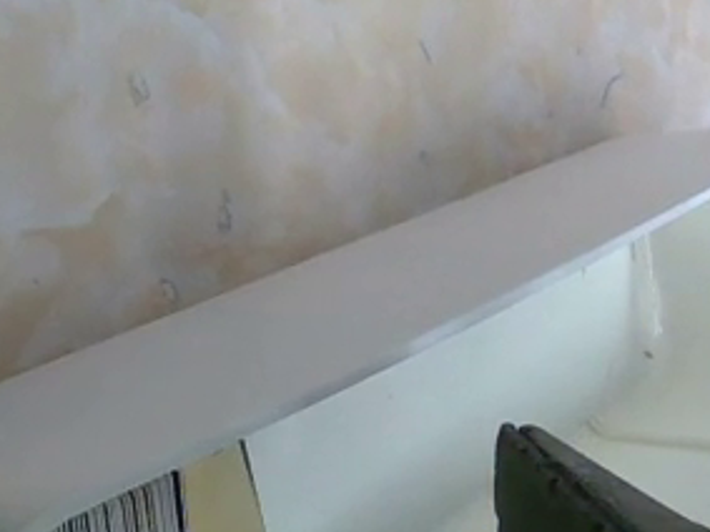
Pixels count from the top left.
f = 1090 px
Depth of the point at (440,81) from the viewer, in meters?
0.327m.
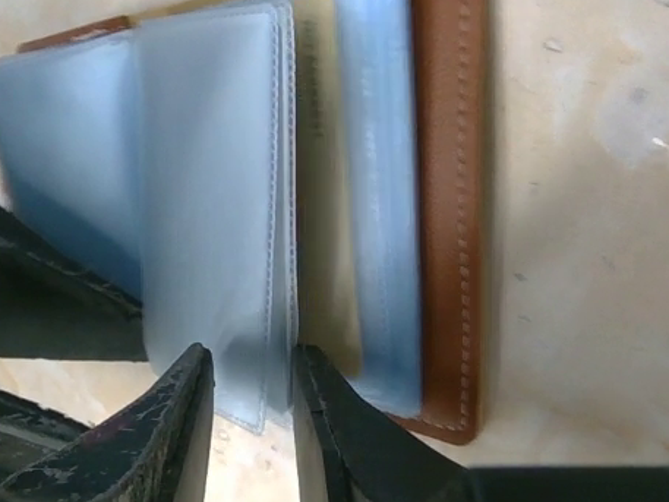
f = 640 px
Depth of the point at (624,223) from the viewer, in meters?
0.117m.
